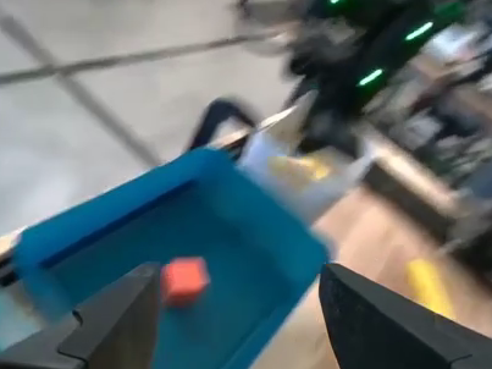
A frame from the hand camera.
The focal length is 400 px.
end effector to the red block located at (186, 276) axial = 0.22 metres
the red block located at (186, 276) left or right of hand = left
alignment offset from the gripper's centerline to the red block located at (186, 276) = 0.03 metres to the left, 0.12 metres down
